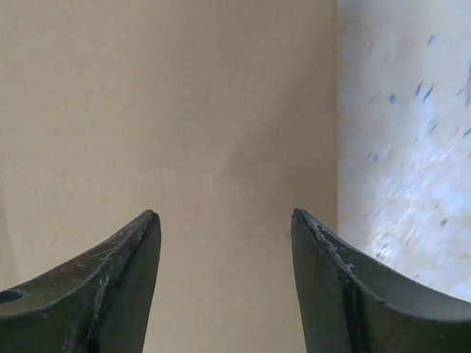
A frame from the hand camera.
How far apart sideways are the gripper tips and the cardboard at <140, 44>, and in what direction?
left by 0.055 metres
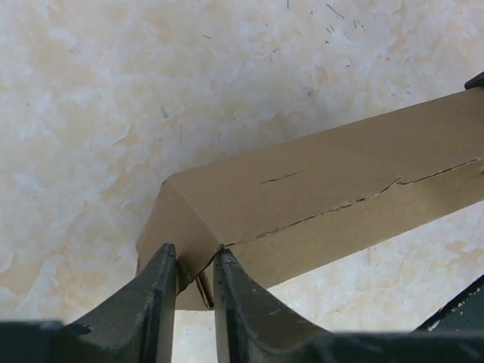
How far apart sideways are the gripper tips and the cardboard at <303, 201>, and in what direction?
right by 0.043 metres
